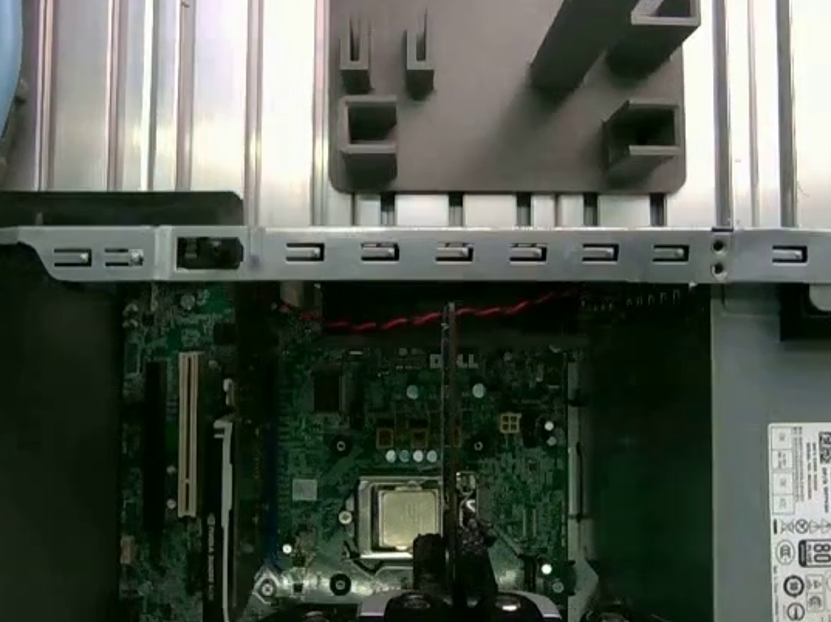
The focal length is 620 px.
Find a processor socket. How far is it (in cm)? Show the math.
Pixel: (398, 505)
Endpoints: (398, 475), (398, 559)
Span in pixels = 559 − 475 = 84 px
Physical span ≈ 4.5 cm
Depth = focal length × physical span ÷ span in pixels = 620 × 4.5 ÷ 84 = 33.2 cm
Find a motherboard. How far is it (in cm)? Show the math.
Pixel: (353, 451)
Endpoints: (123, 481), (569, 491)
Span in pixels = √((569 − 123)² + (491 − 481)²) = 446 px
Physical span ≈ 24.3 cm
Depth = focal length × physical span ÷ span in pixels = 620 × 24.3 ÷ 446 = 33.8 cm
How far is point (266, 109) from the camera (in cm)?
35.5
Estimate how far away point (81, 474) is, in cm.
29.1
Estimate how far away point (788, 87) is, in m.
0.364
